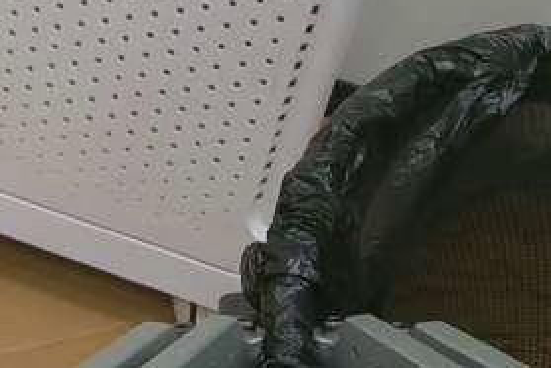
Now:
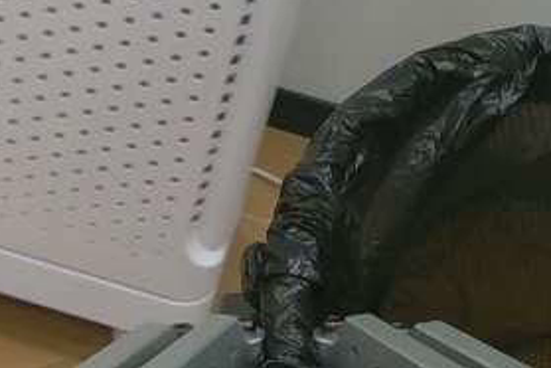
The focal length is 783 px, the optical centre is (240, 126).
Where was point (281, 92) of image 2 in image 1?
[335, 81]
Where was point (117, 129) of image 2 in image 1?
[188, 108]
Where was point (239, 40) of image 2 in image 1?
[307, 28]
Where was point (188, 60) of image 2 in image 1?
[258, 45]
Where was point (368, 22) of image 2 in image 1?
[423, 16]
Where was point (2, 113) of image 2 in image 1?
[81, 90]
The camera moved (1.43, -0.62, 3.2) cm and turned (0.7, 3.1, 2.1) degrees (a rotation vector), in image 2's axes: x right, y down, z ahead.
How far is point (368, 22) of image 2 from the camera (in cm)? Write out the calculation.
Same point in image 1: (423, 16)
Lens distortion: small
Without the rotation = (423, 16) rotated by (-0.7, -3.1, -2.1) degrees = (375, 21)
Parallax in x = 375 − 368 = 7 px, too small to triangulate
Estimated depth ≈ 101.2 cm
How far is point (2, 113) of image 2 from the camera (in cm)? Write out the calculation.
Same point in image 1: (81, 90)
Lens distortion: small
Without the rotation = (81, 90) rotated by (-0.7, -3.1, -2.1) degrees = (35, 106)
Parallax in x = 35 − 2 = 33 px
Pixels from centre = 35 − 240 = -205 px
Depth = (focal length × move right − pixels from centre × move ahead) / parallax = (783 × 1.43 − (-205) × 3.2) / 33 = (1119.69 − (-656)) / 33 = 1775.69 / 33 = 53.8 cm
